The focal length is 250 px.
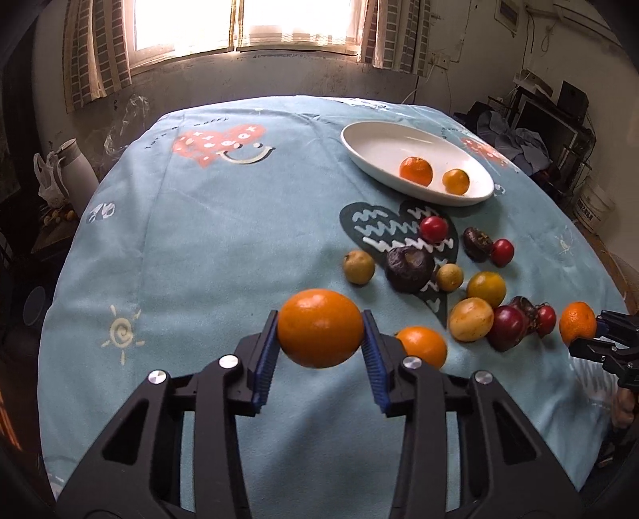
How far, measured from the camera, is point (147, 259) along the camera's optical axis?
184 mm

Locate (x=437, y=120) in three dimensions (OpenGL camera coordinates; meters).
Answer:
(0.332, 0.375, -0.562)

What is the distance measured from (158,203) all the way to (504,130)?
4.969 feet

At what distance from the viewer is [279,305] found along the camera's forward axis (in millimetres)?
180

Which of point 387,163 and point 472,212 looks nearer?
point 472,212

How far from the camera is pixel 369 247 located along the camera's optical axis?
22.9cm

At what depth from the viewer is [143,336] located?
0.143 metres

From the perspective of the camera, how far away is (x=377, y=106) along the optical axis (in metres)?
0.553

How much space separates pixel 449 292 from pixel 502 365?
90mm

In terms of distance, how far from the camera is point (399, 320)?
183 mm

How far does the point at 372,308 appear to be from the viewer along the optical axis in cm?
18.9

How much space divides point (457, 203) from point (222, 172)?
0.295 m

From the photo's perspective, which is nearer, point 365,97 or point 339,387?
point 339,387

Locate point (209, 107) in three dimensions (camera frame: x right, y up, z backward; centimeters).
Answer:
(-27.3, 36.0, -48.8)

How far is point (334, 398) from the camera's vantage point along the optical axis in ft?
0.456

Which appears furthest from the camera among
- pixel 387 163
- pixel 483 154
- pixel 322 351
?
pixel 483 154

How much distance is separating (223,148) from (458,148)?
1.369ft
